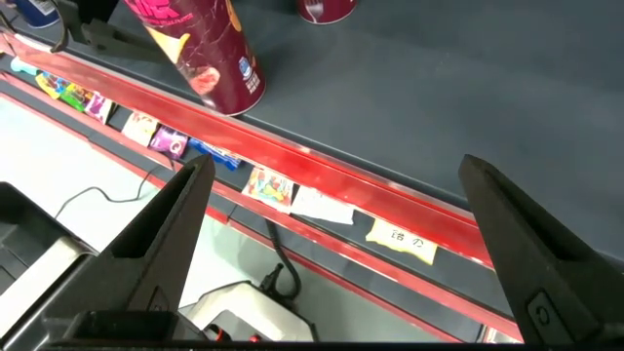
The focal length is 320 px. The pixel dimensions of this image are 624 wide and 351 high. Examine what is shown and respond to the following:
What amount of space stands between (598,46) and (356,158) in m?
0.22

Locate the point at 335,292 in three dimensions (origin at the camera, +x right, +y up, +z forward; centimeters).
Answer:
(9.2, -38.6, 107.3)

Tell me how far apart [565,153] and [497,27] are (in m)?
0.13

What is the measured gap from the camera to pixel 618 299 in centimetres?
6.7

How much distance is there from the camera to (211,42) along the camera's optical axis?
0.696ft

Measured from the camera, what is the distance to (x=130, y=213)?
1431mm

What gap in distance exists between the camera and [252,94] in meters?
0.28

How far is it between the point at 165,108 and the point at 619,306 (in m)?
0.36

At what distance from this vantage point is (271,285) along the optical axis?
1.08 meters

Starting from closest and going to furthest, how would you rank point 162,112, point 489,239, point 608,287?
1. point 608,287
2. point 489,239
3. point 162,112

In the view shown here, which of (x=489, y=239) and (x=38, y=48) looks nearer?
(x=489, y=239)

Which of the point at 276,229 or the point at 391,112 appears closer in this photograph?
the point at 391,112

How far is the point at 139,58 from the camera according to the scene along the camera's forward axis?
13.38 inches

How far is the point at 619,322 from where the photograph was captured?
0.06m

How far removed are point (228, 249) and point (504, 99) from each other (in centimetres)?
112.1

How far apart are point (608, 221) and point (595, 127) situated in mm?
73

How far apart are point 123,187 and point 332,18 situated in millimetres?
1485

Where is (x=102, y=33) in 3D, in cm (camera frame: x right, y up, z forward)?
(-20.5, 14.5, 31.4)

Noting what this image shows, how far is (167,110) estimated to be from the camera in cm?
34.1

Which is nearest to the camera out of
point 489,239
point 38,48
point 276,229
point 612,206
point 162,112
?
point 489,239

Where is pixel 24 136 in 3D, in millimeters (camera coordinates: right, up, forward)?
(-1555, 231, 1738)

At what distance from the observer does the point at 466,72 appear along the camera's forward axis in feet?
0.89
